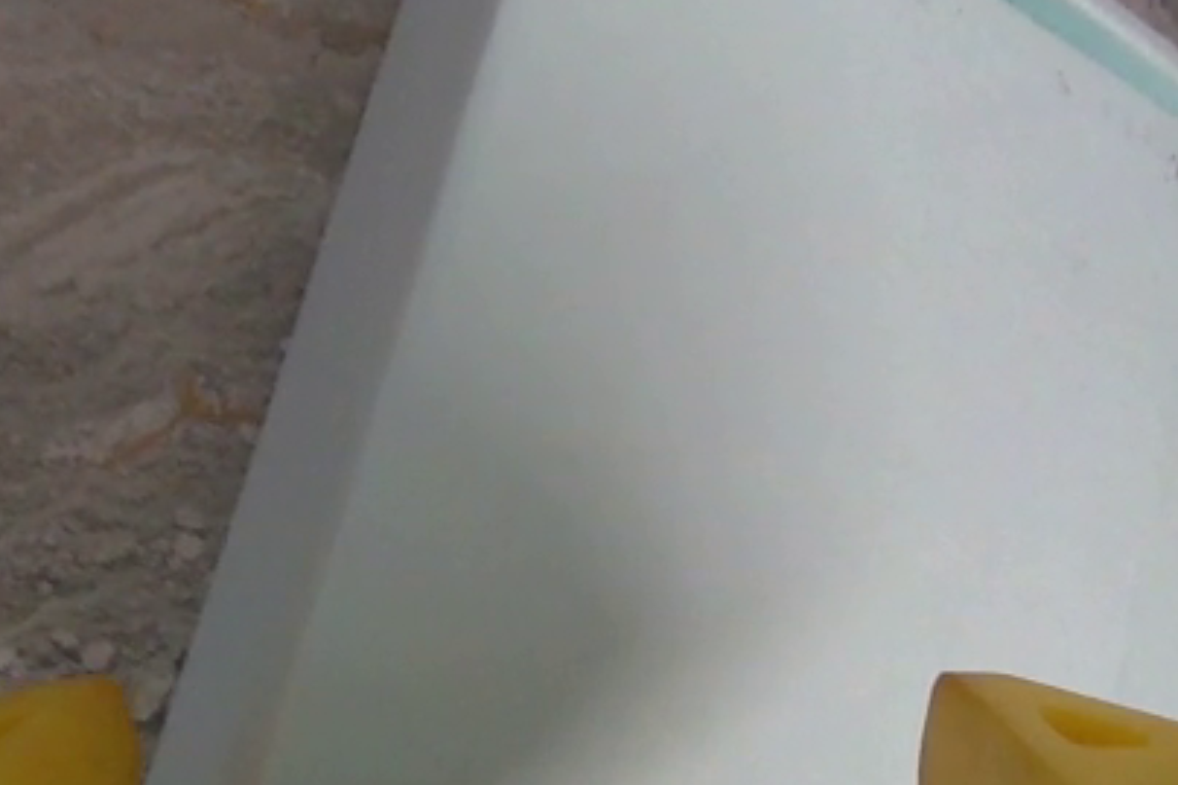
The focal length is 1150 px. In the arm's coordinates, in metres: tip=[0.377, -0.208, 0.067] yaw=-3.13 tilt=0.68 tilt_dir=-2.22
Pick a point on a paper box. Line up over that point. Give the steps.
Paper box: pixel (788, 372)
Going straight down, the gripper lands at: (490, 723)
Offset right in the image ≈ 0.033 m
Offset up in the image ≈ 0.031 m
Image right, in the arm's axes = (cos(yaw), sin(yaw)) = (cos(-3.13), sin(-3.13)) = (-1.000, -0.012)
Image up, in the arm's axes = (-sin(yaw), cos(yaw)) = (0.012, -1.000)
Move = offset right × image right + offset up × image up = 0.033 × (-1.000, -0.012) + 0.031 × (0.012, -1.000) = (-0.033, -0.031) m
Goal = tip + move = (0.377, -0.208) + (-0.033, -0.031) = (0.344, -0.239) m
Distance to move = √((-0.033)² + (-0.031)²) = 0.045 m
Lined up already (within 0.02 m)? 0.045 ≥ 0.02, so no
